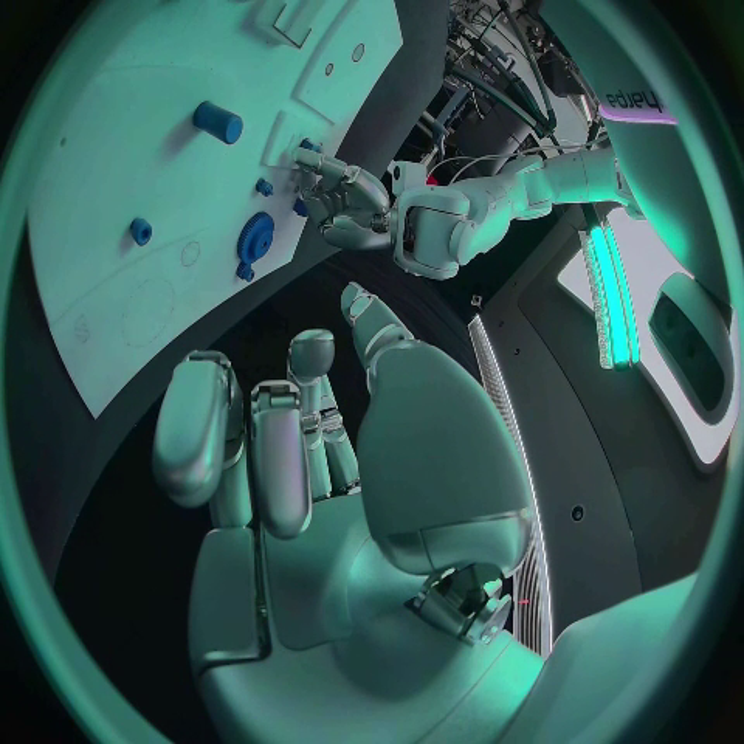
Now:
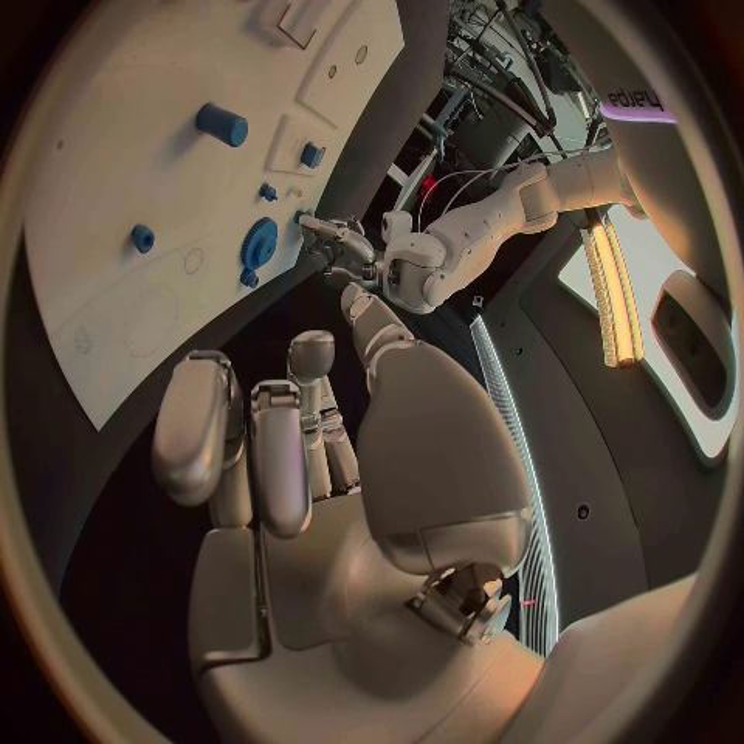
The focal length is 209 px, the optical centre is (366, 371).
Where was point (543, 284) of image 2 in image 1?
[541, 285]
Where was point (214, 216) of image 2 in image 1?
[211, 210]
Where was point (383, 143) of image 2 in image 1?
[382, 140]
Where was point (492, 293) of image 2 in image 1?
[490, 293]
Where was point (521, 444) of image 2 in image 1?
[518, 445]
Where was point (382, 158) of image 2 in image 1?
[380, 156]
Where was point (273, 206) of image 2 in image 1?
[269, 201]
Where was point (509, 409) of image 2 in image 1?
[506, 411]
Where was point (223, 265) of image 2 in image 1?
[220, 259]
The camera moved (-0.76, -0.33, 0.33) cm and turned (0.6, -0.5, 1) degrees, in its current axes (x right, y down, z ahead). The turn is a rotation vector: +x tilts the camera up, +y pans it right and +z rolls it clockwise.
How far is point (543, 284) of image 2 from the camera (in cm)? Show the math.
Same point in image 1: (541, 285)
Lens distortion: too large to triangulate
Estimated depth ≈ 185.0 cm
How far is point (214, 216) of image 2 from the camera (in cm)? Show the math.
Same point in image 1: (211, 210)
Lens distortion: too large to triangulate
Estimated depth ≈ 14.5 cm
